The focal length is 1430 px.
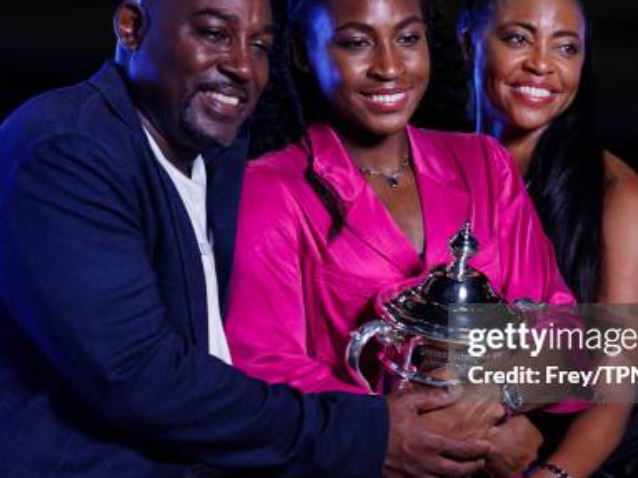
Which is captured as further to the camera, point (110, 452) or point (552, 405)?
point (552, 405)

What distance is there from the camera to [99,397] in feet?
7.07

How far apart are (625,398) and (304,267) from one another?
2.44ft

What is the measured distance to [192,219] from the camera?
2.46m

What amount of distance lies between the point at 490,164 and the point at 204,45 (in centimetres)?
76

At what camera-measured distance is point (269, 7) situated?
2.39 m

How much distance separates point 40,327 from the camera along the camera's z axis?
2.14 m

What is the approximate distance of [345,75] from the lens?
2.66m

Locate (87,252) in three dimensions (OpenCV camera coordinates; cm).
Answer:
(-34, 2, 212)

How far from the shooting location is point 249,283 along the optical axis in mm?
2551

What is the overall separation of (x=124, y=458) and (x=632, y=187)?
1.38 m

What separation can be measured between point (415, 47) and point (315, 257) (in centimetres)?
44

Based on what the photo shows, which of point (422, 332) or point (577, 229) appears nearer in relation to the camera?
point (422, 332)

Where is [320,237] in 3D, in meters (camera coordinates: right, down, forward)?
(0.00, 0.00, 2.63)

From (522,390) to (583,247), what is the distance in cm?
49

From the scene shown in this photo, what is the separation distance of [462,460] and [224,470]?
0.40 m

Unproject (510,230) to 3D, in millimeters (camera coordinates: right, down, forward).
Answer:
(374, -16, 2788)

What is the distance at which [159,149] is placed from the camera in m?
2.41

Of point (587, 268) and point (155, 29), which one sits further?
point (587, 268)

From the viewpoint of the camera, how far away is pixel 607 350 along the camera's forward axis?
290 cm

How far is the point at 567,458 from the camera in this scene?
8.93 ft
